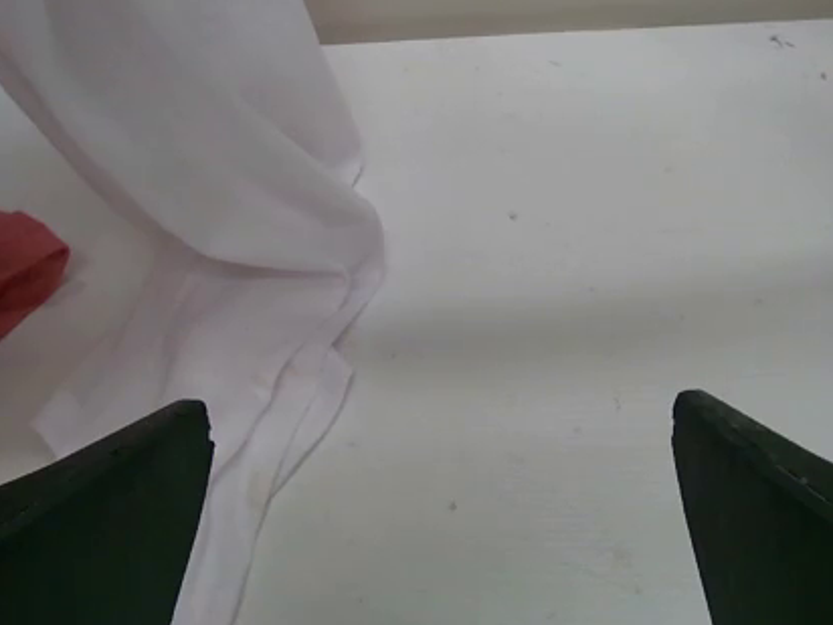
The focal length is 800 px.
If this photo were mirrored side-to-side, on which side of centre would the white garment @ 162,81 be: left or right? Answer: Right.
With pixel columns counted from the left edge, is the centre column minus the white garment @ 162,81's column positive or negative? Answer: Positive.
